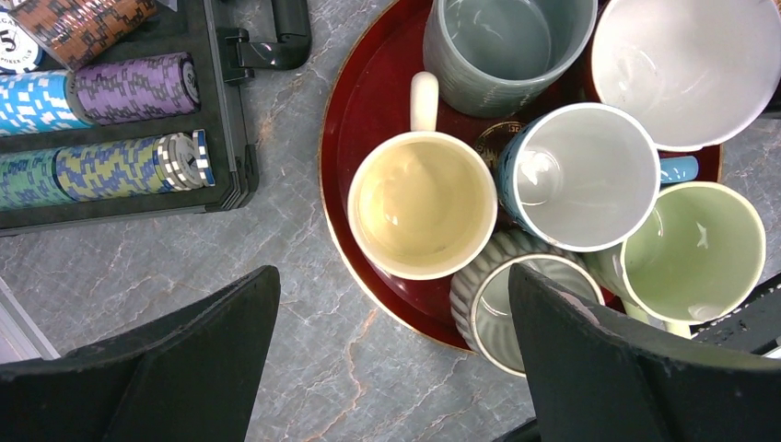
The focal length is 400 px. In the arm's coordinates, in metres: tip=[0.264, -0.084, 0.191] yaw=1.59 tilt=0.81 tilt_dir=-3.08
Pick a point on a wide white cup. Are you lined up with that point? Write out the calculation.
Wide white cup: at (421, 198)
Where the gripper would land if lowered vertically: (403, 228)
Gap right in the image ≈ 0.014 m
Gap up in the image ≈ 0.024 m
Image right, in the arm's axes = (cos(yaw), sin(yaw)) = (cos(1.59), sin(1.59)) = (-0.019, 1.000)
Image up, in the arm's axes = (-sin(yaw), cos(yaw)) = (-1.000, -0.019)
Move = gap right × image right + gap up × image up = 0.014 × (-0.019, 1.000) + 0.024 × (-1.000, -0.019) = (-0.024, 0.014) m
Goal = tip + move = (0.264, -0.084) + (-0.024, 0.014) = (0.240, -0.070) m
Length of the move = √((-0.024)² + 0.014²) = 0.028 m
Lined up (within 0.02 m)? 0.028 ≥ 0.02, so no
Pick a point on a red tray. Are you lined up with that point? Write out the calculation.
Red tray: at (367, 114)
Where the gripper would land if lowered vertically: (403, 228)
Gap right in the image ≈ -0.028 m
Gap up in the image ≈ 0.092 m
Image right, in the arm's axes = (cos(yaw), sin(yaw)) = (cos(1.59), sin(1.59)) = (-0.019, 1.000)
Image up, in the arm's axes = (-sin(yaw), cos(yaw)) = (-1.000, -0.019)
Move = gap right × image right + gap up × image up = -0.028 × (-0.019, 1.000) + 0.092 × (-1.000, -0.019) = (-0.091, -0.030) m
Goal = tip + move = (0.264, -0.084) + (-0.091, -0.030) = (0.173, -0.114) m
Length of the move = √((-0.091)² + (-0.030)²) = 0.096 m
Lined up (within 0.02 m)? 0.096 ≥ 0.02, so no
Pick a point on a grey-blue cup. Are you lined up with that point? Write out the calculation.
Grey-blue cup: at (503, 45)
Where the gripper would land if lowered vertically: (403, 228)
Gap right in the image ≈ 0.079 m
Gap up in the image ≈ 0.142 m
Image right, in the arm's axes = (cos(yaw), sin(yaw)) = (cos(1.59), sin(1.59)) = (-0.019, 1.000)
Image up, in the arm's axes = (-sin(yaw), cos(yaw)) = (-1.000, -0.019)
Move = gap right × image right + gap up × image up = 0.079 × (-0.019, 1.000) + 0.142 × (-1.000, -0.019) = (-0.144, 0.076) m
Goal = tip + move = (0.264, -0.084) + (-0.144, 0.076) = (0.120, -0.008) m
Length of the move = √((-0.144)² + 0.076²) = 0.163 m
Lined up (within 0.02 m)? 0.163 ≥ 0.02, so no
